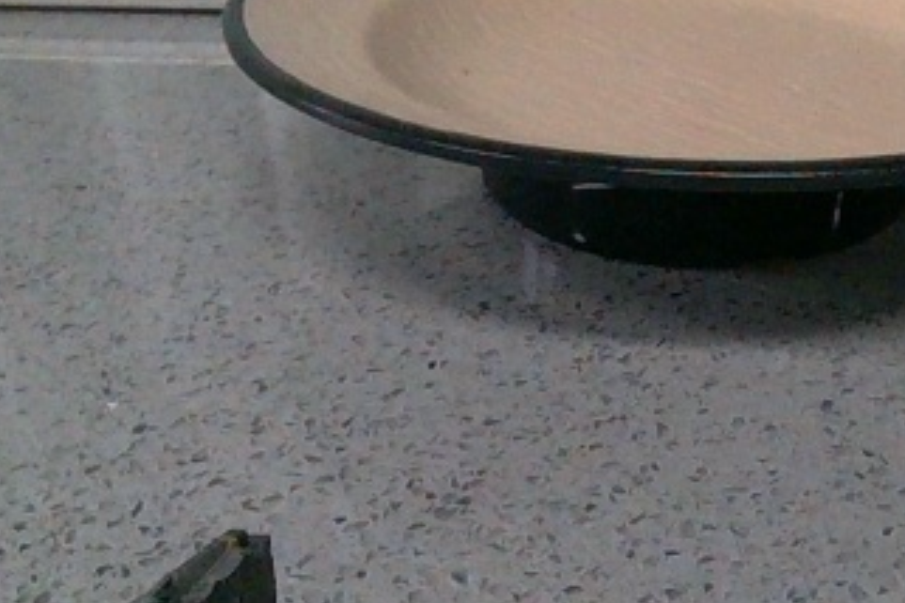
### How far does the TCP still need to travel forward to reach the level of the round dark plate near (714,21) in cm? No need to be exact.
26 centimetres

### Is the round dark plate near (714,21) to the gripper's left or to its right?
right

